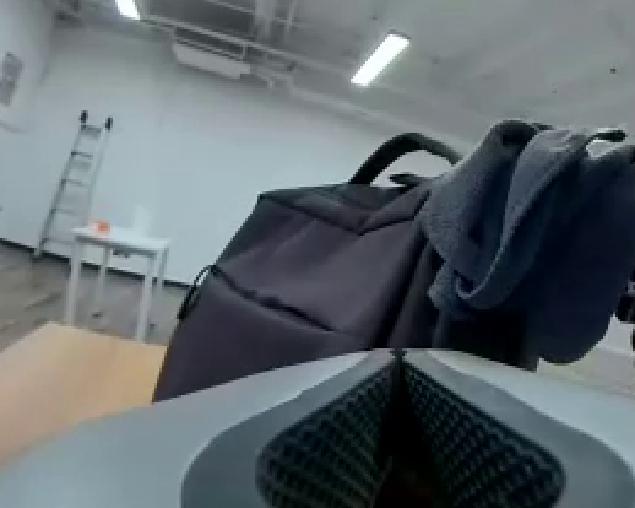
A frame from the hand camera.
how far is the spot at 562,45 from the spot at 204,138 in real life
4.55 m
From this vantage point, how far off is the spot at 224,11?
3.92 m
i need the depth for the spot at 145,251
2.51 m
